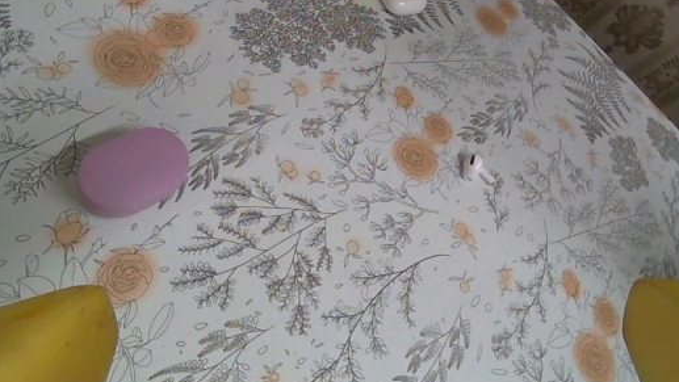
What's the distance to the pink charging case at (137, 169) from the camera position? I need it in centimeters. 27.9 centimeters
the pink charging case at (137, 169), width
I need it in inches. 2.3 inches
